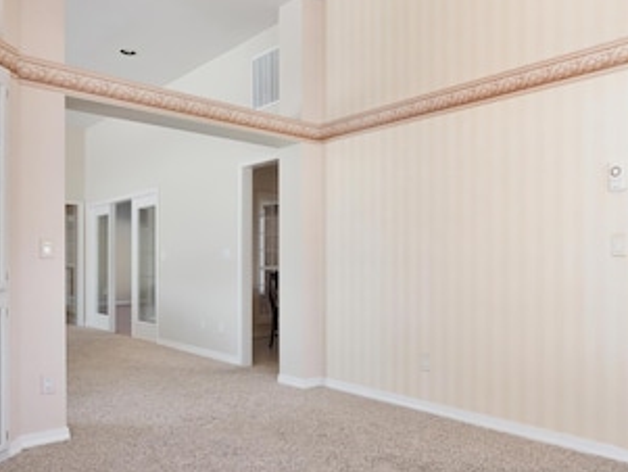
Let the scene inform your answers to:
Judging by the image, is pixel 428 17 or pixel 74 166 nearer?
pixel 428 17

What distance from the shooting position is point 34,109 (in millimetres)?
3576

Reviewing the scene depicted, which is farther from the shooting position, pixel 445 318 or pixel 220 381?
pixel 220 381

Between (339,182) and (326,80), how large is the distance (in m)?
0.97

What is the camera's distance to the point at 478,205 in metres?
3.74

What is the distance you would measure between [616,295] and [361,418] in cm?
193

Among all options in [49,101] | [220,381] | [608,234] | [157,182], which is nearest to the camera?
[608,234]

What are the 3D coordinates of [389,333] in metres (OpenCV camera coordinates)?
(0.63, 0.79, 4.38)

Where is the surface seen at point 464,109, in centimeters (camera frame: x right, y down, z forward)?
(108, -89, 384)

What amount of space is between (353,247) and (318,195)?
63 cm

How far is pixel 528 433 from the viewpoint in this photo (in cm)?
336

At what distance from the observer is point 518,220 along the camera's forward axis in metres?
3.48

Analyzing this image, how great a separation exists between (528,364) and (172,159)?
18.2 ft

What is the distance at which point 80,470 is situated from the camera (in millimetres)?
3083

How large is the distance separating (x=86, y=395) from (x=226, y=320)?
1.89 metres

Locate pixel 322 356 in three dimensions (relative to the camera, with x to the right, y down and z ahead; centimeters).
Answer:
(10, 110, 500)

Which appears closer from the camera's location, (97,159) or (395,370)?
(395,370)

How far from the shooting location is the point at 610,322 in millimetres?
2994

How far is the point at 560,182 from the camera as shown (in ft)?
10.7

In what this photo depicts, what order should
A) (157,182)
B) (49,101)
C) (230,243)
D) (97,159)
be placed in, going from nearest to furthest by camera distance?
(49,101) < (230,243) < (157,182) < (97,159)

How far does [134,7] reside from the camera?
17.7ft

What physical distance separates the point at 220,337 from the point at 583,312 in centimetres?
437

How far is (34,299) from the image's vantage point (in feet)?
11.6
